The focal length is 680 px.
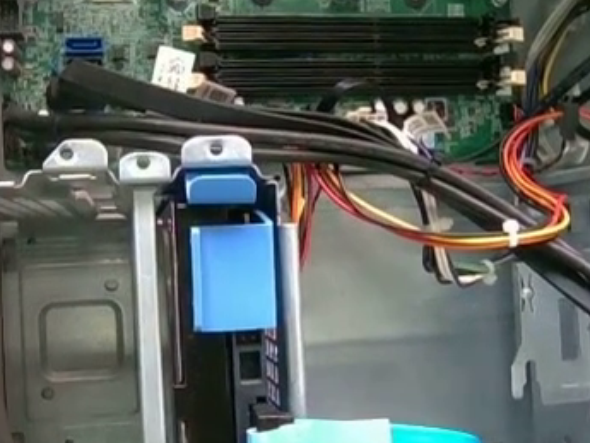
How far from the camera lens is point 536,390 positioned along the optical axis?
298 millimetres

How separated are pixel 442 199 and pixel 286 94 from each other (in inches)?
3.46

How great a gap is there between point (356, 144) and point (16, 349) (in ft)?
0.577

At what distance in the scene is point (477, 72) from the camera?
33.4cm

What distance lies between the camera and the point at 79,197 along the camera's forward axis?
0.206 metres

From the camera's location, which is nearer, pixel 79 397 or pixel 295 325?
pixel 295 325

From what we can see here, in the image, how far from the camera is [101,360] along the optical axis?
0.997 feet

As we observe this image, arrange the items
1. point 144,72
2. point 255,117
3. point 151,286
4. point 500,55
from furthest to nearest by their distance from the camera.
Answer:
point 500,55 > point 144,72 > point 255,117 > point 151,286

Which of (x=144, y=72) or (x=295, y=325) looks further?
(x=144, y=72)

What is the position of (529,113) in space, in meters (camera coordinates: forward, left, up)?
(0.329, -0.109, 0.050)

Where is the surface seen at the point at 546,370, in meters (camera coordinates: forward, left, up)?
(0.294, -0.105, -0.063)

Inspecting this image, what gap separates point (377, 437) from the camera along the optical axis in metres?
0.164

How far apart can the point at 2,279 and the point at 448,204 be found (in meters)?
0.196

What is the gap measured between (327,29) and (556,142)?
12.8 centimetres

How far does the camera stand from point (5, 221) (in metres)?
0.294

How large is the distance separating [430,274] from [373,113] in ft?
0.296

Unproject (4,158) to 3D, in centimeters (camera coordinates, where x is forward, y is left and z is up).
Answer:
(28.4, 12.7, 2.8)

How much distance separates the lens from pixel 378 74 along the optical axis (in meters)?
0.321

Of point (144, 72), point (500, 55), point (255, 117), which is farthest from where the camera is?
point (500, 55)

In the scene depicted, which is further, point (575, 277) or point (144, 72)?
point (144, 72)

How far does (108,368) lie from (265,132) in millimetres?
140

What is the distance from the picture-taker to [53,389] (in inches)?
11.71

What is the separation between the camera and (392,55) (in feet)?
1.073
